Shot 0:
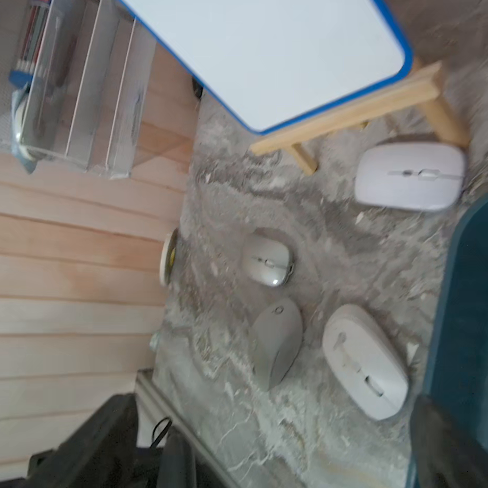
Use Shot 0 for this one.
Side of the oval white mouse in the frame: right.
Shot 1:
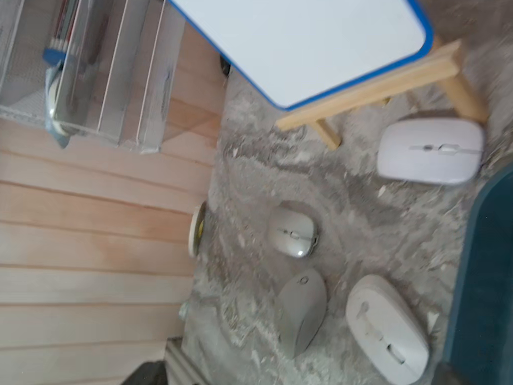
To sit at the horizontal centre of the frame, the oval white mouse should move left.
